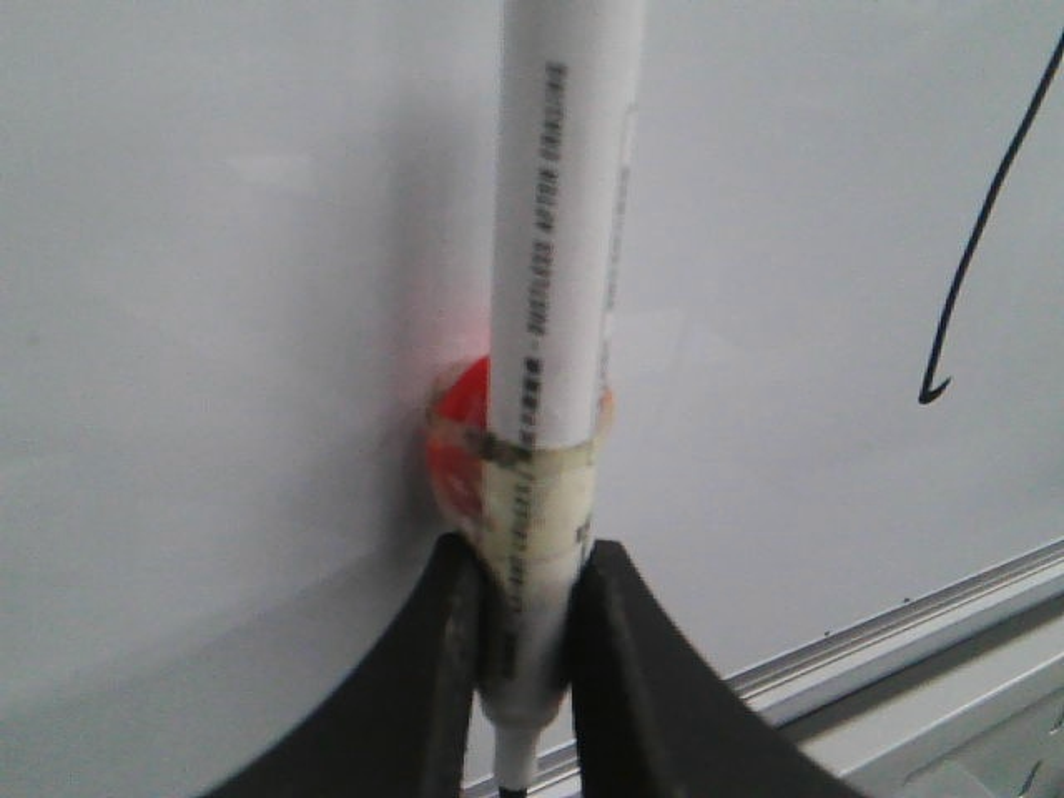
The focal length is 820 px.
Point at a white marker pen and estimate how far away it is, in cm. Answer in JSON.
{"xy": [571, 50], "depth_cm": 8.1}
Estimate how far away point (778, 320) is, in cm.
15.7
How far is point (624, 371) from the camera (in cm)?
14.3
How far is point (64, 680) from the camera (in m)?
0.117
